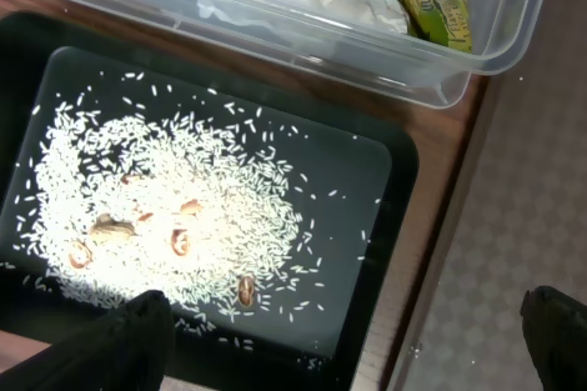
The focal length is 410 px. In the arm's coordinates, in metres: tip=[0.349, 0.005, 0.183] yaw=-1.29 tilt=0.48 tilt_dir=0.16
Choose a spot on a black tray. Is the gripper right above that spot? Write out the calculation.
Black tray: at (399, 209)
Spot straight below the gripper: (326, 220)
Gap right in the image ≈ 0.049 m
Gap up in the image ≈ 0.010 m
Image right, in the arm's axes = (cos(yaw), sin(yaw)) = (cos(-1.29), sin(-1.29)) = (0.277, -0.961)
Image up, in the arm's axes = (-sin(yaw), cos(yaw)) = (0.961, 0.277)
Move = gap right · image right + gap up · image up = 0.049 · (0.277, -0.961) + 0.010 · (0.961, 0.277) = (0.023, -0.044) m
Goal = tip + move = (0.349, 0.005) + (0.023, -0.044) = (0.372, -0.039) m
Distance to move = √(0.023² + (-0.044)²) = 0.050 m
Lined up (within 0.02 m)? 0.050 ≥ 0.02, so no
